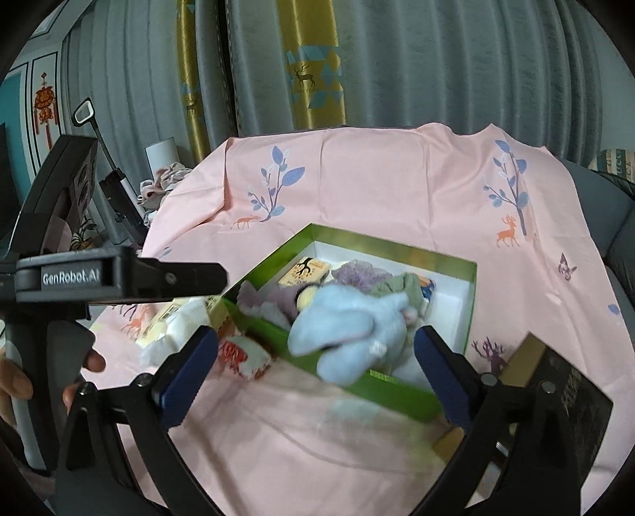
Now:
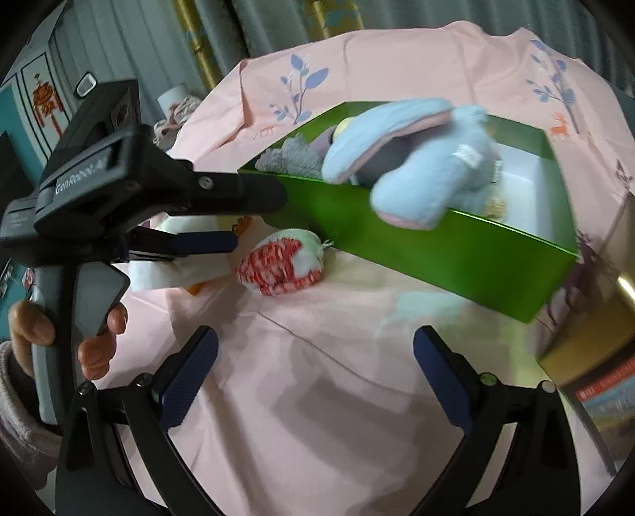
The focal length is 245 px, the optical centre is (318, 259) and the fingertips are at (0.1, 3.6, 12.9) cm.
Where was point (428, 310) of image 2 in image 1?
[354, 412]
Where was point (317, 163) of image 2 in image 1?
[285, 322]
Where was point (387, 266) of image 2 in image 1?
[325, 383]
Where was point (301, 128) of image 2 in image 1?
[274, 255]
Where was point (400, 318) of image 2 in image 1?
[334, 417]
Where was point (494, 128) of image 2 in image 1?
[434, 261]
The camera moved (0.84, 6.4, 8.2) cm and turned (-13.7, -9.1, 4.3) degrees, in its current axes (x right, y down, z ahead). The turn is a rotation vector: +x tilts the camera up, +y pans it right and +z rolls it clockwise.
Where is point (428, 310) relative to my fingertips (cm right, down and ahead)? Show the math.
Match in image 1: (354, 412)
Lens distortion: too large to triangulate
Depth ≈ 14.7 cm
Right of the camera ≈ 7.3 cm
Down from the camera ≈ 3.3 cm
From the fingertips = (right, down, depth) − fingertips = (7.3, 3.3, 14.7) − (0.1, 3.6, 12.9) = (7.2, -0.3, 1.8) cm
Between the fingers? no
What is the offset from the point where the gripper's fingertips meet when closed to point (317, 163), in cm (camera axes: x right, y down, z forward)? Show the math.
Match in image 1: (285, 322)
Lens distortion: too large to triangulate
Depth ≈ 14.5 cm
Right of the camera ≈ -0.1 cm
Down from the camera ≈ -6.0 cm
From the fingertips = (right, down, depth) − fingertips = (-0.1, -6.0, 14.5) − (0.1, 3.6, 12.9) = (-0.2, -9.6, 1.6) cm
Between the fingers? no
